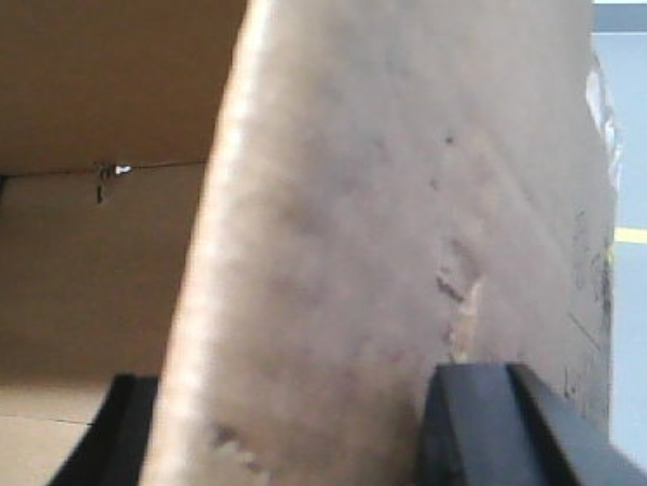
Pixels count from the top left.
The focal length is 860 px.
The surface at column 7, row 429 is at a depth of 39.0 cm.
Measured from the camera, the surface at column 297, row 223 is 8.7 cm away.
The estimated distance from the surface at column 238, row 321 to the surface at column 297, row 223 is 1.2 cm.
